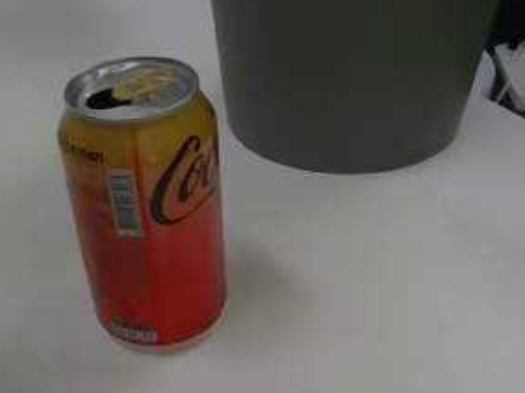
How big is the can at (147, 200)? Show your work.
Actual span ≈ 12.8 cm
Opposite edges: (127, 60), (168, 346)
Span in pixels = √((168 - 127)² + (346 - 60)²) = 289 px
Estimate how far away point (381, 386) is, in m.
0.323
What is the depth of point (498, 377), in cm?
32.2
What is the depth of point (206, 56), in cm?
59.7
